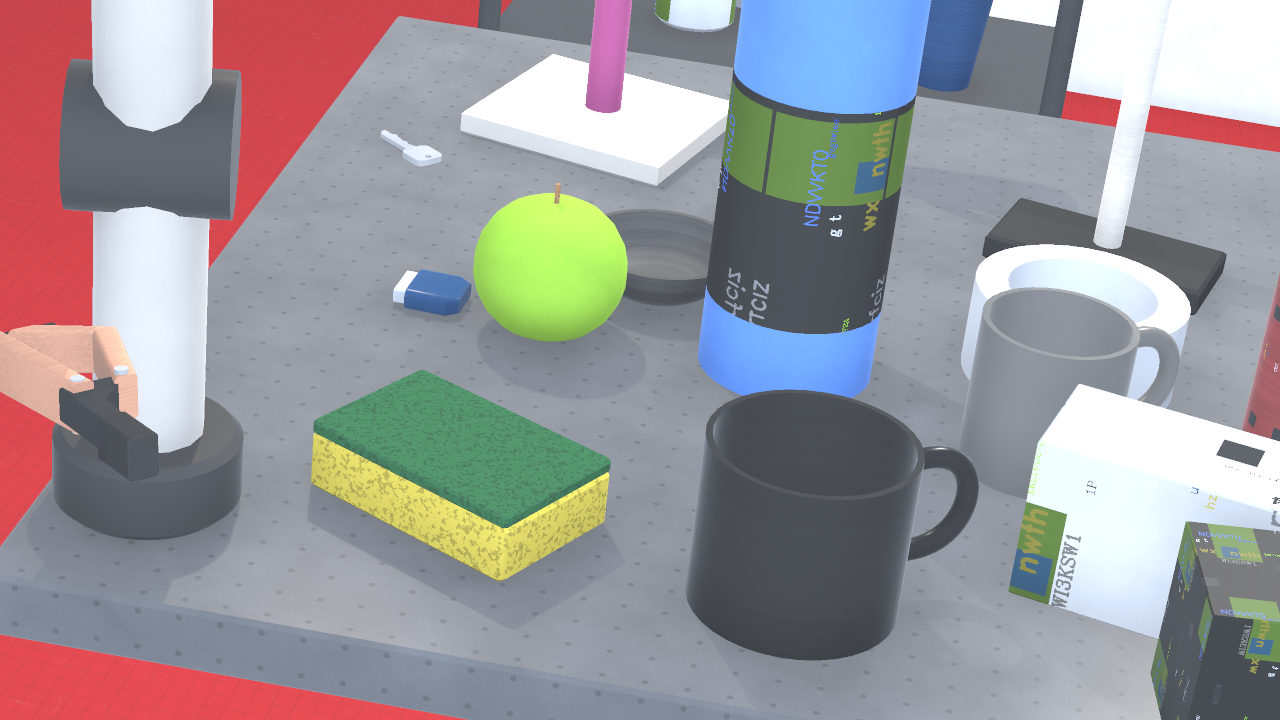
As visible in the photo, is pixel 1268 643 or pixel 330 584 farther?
pixel 330 584

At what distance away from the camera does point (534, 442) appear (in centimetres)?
113.8

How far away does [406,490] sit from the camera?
111.2 cm

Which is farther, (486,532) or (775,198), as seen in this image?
(775,198)

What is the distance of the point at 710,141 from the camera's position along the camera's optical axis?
60.73 inches

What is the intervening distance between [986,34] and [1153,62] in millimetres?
1062

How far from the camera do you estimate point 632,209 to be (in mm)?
1385

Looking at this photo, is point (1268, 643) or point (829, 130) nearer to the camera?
point (1268, 643)

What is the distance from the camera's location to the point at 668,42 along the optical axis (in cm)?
232.8

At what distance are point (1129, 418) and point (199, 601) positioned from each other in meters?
0.406

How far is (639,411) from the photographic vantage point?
4.078 feet

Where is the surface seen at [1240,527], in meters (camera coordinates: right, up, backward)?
(0.244, -0.068, -1.049)

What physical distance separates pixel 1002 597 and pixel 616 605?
0.172 metres

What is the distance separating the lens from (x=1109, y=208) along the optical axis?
1.423m

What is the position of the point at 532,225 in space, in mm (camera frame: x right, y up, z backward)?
(-53, 66, -1261)

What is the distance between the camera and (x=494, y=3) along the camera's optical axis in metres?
2.286

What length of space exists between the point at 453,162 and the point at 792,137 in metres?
0.335
